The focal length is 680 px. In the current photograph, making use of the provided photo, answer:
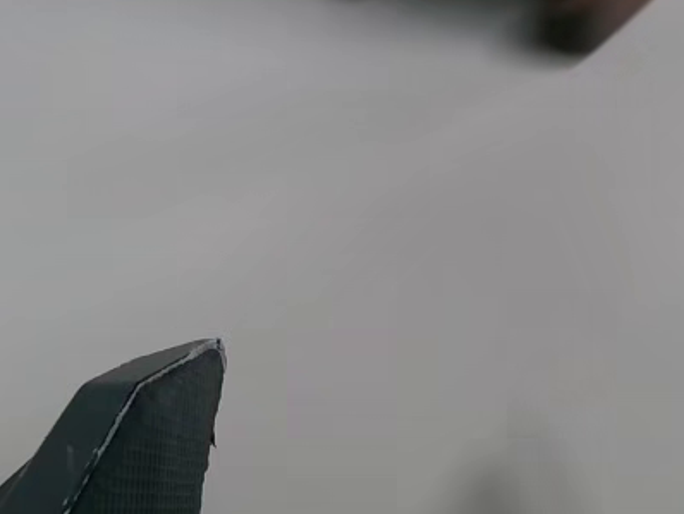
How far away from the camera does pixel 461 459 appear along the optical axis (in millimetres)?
127

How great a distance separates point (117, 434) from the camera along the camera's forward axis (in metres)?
0.069

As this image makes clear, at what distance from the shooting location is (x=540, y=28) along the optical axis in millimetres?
243

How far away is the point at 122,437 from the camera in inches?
2.75

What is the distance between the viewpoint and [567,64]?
229 millimetres

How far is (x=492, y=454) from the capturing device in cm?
12.7
